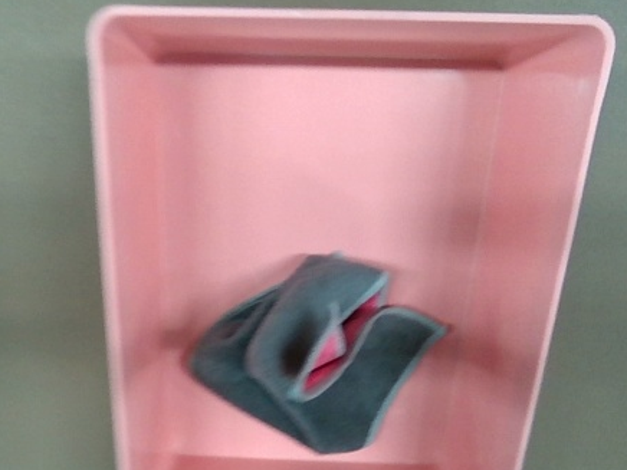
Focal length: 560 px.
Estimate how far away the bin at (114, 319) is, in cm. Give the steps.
True size ≈ 24.4 cm
Edges: (102, 283), (559, 293)
Apparent size = sqrt((559 - 102)^2 + (293 - 283)^2) = 457 px
Distance from the camera = focal length * true size / apparent size = 560 * 24.4 / 457 = 29.9 cm
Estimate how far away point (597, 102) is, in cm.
26.6
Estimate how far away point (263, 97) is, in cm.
35.7
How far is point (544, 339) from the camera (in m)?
0.303
